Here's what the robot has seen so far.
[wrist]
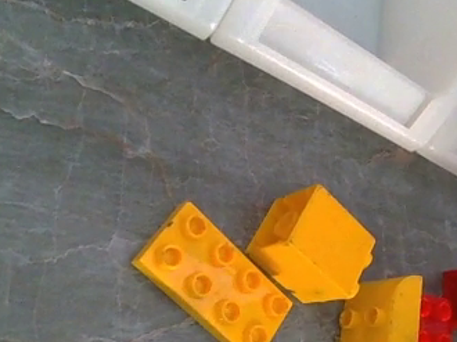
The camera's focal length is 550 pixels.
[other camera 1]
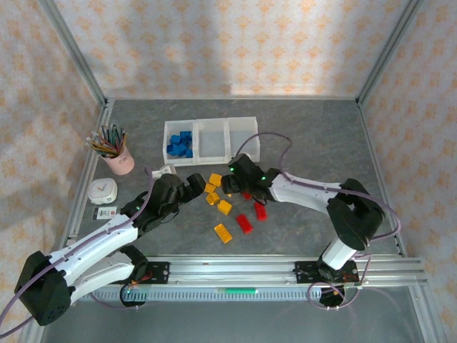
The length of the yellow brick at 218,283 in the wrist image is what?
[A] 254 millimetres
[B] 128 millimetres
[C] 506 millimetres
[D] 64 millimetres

[D] 64 millimetres

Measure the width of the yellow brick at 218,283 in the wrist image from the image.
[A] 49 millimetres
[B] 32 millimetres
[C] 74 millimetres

[B] 32 millimetres

